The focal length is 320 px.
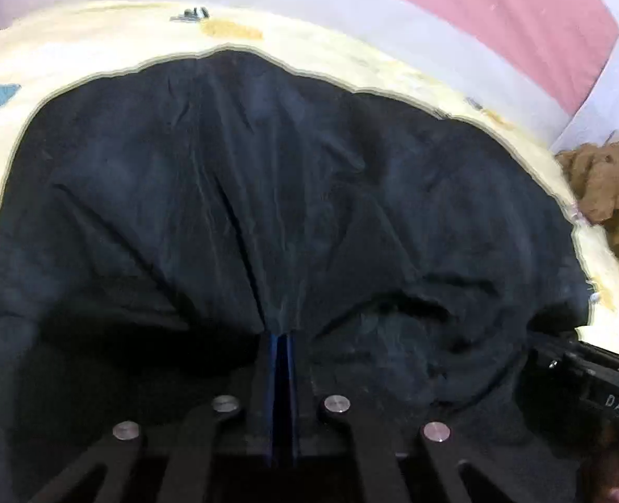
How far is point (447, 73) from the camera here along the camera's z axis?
680 mm

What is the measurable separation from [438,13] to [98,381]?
848mm

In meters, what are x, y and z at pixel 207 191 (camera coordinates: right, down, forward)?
(-0.047, -0.028, 0.140)

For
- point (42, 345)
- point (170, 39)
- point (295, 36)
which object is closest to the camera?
point (42, 345)

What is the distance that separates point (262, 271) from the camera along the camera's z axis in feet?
0.430

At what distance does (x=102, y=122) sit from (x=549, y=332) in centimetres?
30.0

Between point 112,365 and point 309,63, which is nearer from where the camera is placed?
point 112,365

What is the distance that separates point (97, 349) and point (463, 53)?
89.6 cm

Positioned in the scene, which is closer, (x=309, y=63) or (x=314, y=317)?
(x=314, y=317)

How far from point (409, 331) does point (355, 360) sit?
0.036m

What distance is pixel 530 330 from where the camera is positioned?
17.2 cm

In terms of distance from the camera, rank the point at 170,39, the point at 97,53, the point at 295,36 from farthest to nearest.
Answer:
the point at 295,36 → the point at 170,39 → the point at 97,53

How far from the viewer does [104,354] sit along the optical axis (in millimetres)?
101

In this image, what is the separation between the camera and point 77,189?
0.122 metres

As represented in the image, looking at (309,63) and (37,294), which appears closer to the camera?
(37,294)

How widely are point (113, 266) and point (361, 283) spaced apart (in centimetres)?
11.0

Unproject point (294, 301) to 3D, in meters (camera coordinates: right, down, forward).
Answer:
(-0.006, 0.021, 0.132)

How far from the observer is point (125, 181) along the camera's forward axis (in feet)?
0.426

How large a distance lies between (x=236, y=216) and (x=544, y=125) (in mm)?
1166

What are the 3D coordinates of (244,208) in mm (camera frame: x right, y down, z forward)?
(-29, -19, 140)

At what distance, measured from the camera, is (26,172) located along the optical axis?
0.116 meters

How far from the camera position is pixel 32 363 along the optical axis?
85 millimetres

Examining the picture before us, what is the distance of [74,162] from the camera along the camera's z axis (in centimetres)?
12.5
